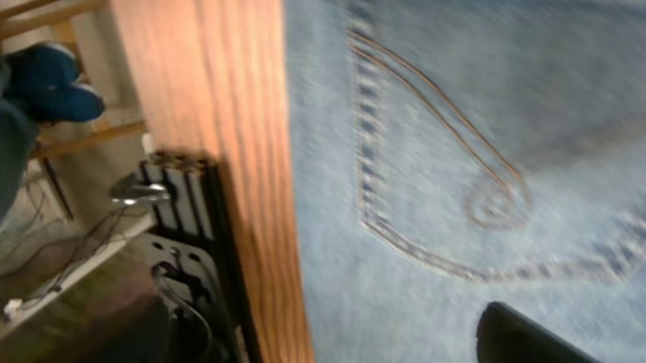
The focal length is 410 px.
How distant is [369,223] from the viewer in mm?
235

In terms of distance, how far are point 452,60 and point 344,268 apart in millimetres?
146

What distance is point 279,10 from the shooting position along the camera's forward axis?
0.20m

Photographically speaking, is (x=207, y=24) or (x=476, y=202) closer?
(x=476, y=202)

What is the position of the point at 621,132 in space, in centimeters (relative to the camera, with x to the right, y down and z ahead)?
(11.6, -1.9, 15.6)

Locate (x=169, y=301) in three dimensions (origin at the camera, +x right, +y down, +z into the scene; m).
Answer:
(-0.121, 0.094, 0.323)

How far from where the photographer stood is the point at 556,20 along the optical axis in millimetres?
148

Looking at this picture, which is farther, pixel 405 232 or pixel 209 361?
pixel 209 361

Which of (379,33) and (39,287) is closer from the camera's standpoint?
(379,33)

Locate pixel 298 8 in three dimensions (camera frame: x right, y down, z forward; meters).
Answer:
(-0.012, -0.083, 0.192)

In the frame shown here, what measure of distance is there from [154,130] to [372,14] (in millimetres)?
179

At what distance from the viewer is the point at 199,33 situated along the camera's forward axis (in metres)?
0.23

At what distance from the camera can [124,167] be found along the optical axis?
5.707 ft

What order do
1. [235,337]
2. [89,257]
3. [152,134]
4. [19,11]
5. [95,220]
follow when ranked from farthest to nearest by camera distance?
[95,220] > [19,11] > [89,257] > [235,337] > [152,134]

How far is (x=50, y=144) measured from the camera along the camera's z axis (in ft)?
3.81

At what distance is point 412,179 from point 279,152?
8.0 centimetres

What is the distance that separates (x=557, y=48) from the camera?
0.15 m

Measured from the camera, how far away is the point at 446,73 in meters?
0.18

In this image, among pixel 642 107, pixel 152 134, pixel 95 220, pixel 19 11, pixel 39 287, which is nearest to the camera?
pixel 642 107

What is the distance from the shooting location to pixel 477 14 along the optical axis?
15.9cm

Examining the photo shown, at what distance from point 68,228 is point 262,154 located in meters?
2.47

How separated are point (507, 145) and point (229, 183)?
0.17 meters

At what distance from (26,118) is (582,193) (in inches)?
51.03
